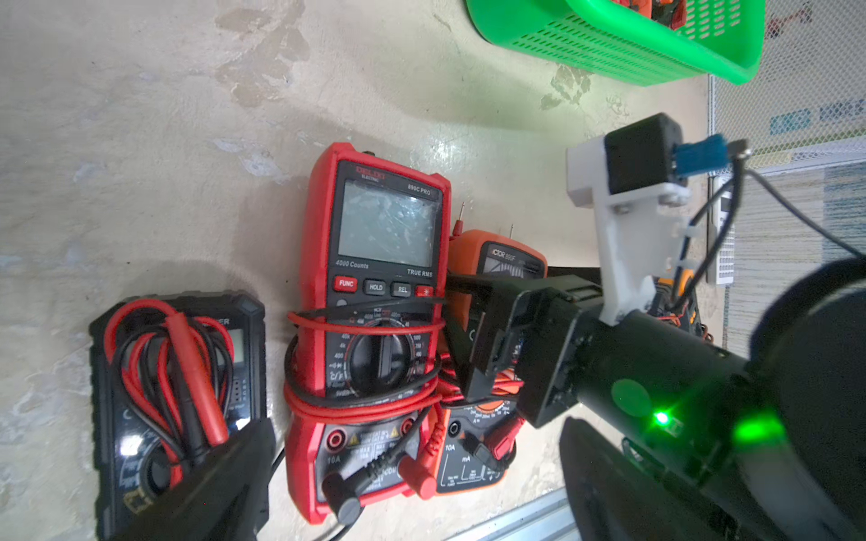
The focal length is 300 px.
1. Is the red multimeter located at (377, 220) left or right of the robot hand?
left
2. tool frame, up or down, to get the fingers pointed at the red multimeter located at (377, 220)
up
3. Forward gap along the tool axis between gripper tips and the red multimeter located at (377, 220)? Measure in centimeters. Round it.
about 9 cm
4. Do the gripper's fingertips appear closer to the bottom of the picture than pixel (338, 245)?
yes
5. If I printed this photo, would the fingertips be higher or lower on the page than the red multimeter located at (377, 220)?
lower
